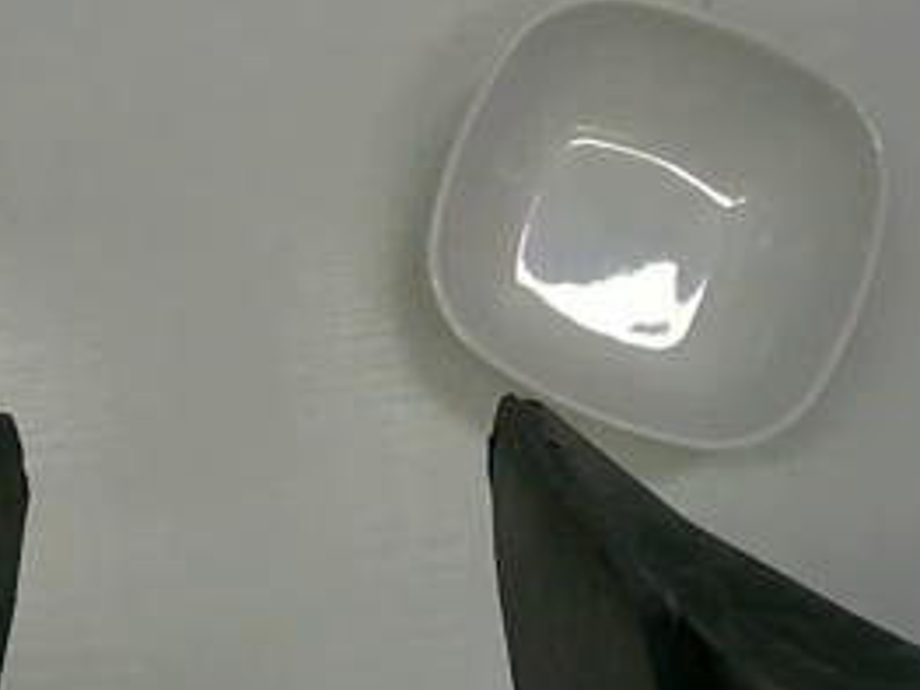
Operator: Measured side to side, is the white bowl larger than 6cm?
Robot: yes
